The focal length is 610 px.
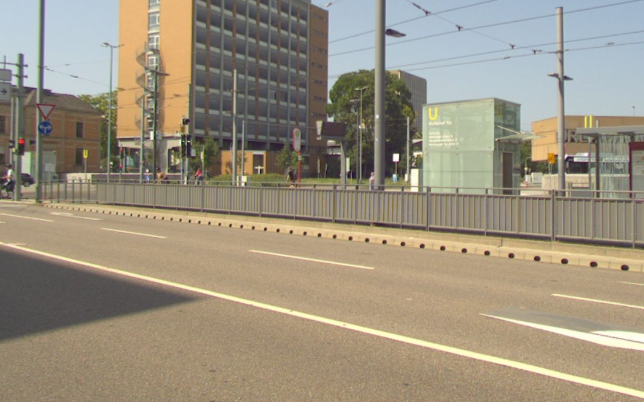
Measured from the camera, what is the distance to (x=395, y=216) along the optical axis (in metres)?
13.5

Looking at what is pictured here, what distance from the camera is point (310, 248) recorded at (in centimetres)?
1252

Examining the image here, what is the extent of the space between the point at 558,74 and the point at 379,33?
10328 millimetres

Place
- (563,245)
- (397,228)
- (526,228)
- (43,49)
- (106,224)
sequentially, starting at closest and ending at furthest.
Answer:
1. (563,245)
2. (526,228)
3. (397,228)
4. (106,224)
5. (43,49)

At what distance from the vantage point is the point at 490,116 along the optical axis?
78.5ft

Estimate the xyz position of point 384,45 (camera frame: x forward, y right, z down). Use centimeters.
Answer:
(1398, 148, -355)

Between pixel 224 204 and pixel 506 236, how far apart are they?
8.96 meters

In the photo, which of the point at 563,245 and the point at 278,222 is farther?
the point at 278,222

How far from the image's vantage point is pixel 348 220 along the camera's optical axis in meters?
14.5

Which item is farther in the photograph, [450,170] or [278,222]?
[450,170]

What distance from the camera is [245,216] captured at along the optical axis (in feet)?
59.3

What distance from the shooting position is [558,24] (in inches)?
833

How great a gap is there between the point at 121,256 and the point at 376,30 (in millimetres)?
7465

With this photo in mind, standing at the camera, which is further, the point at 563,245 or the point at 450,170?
the point at 450,170

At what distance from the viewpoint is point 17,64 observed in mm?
30321

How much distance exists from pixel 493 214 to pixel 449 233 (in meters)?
1.39

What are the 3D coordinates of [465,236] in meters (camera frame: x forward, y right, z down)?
(12.14, 2.91, 0.70)

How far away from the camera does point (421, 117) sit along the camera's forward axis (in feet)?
85.5

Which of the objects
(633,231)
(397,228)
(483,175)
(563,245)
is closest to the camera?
(633,231)

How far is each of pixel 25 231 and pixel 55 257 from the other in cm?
580

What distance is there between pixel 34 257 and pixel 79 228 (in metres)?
6.80

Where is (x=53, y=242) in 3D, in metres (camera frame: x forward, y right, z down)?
(12.56, -5.30, 0.78)

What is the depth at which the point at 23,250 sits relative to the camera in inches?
441
